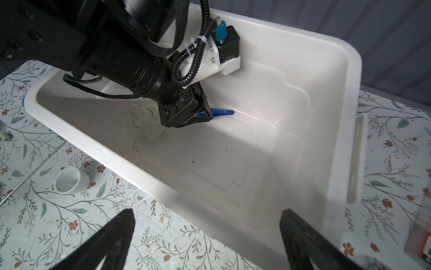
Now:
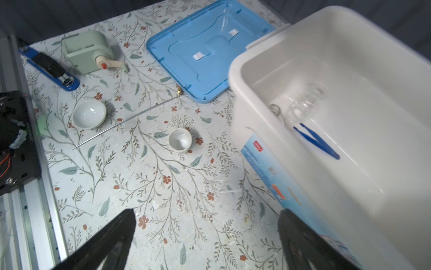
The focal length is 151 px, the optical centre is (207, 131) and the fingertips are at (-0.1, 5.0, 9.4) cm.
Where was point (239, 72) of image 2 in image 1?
[35, 98]
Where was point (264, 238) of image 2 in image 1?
[183, 226]
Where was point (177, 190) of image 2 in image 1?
[87, 230]
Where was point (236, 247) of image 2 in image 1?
[158, 251]
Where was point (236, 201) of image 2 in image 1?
[149, 206]
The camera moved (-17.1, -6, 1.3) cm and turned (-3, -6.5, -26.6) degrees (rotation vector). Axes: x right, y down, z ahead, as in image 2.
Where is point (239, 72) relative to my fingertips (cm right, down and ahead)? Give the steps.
In image 1: (35, 98)
Lens distortion: small
With the camera's turn undone = (35, 98) rotated by (3, 6.5, 26.6) degrees = (97, 29)
Disparity in x = 97 - 239 = -142 px
Pixels from centre = 97 - 207 = -110 px
Depth = (focal length * move right - pixels from centre * move ahead) / disparity = (151 * (-17.1) - (-110) * 1.3) / (-142) = (-2582.1 - (-143)) / (-142) = -2439.1 / (-142) = 17.2 cm
Right of the camera: about 3.7 cm
Down from the camera: about -6.2 cm
From the fingertips = (right, down, depth) - fingertips = (3.7, -6.2, 17.2) - (-0.1, 5.0, 9.4) = (3.8, -11.2, 7.8) cm
Between the fingers? no
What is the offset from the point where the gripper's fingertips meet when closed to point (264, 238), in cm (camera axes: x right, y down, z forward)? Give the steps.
In image 1: (183, 226)
Lens distortion: small
With the camera's turn undone = (183, 226) rotated by (3, 6.5, 26.6) degrees = (164, 198)
Disparity in x = 164 - 264 = -100 px
Pixels from centre = 164 - 207 = -43 px
Depth = (focal length * move right - pixels from centre * move ahead) / disparity = (151 * (-17.1) - (-43) * 1.3) / (-100) = (-2582.1 - (-55.9)) / (-100) = -2526.2 / (-100) = 25.3 cm
Right of the camera: about 9.6 cm
Down from the camera: about 16.8 cm
From the fingertips = (right, down, depth) - fingertips = (9.6, 16.8, 25.3) - (-0.1, 5.0, 9.4) = (9.7, 11.8, 15.9) cm
Between the fingers? no
